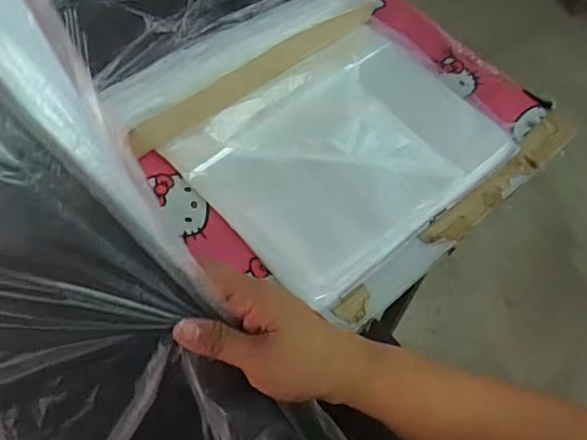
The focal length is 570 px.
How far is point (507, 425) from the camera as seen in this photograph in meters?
0.35

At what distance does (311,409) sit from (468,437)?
0.340 feet

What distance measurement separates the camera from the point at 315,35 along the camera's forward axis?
0.74 m

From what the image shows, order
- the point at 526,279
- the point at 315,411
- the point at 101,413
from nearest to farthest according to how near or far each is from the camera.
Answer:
1. the point at 101,413
2. the point at 315,411
3. the point at 526,279

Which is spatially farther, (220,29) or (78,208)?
(220,29)

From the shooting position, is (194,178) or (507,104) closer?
(194,178)

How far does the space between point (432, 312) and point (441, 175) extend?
753 mm

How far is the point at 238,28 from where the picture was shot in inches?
24.76

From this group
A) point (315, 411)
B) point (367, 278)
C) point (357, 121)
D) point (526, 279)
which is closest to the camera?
point (315, 411)

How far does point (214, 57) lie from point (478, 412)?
45.0cm

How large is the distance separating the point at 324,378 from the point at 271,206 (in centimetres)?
30.8

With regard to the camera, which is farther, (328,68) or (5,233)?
(328,68)

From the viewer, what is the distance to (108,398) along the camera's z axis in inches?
13.54

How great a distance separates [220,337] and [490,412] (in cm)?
17.6

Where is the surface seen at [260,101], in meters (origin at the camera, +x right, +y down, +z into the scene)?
(-0.039, -0.144, 0.691)

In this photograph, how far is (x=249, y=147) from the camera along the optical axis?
0.66m

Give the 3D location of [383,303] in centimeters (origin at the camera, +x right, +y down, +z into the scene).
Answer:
(9.4, 8.7, 59.3)

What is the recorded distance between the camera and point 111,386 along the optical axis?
0.34 m

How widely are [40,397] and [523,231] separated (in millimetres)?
1357

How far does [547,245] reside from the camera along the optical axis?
1.42 metres

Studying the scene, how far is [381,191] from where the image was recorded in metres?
0.66

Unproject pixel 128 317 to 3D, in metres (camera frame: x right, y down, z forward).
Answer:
(-0.097, 0.057, 0.334)

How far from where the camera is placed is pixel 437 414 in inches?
14.26
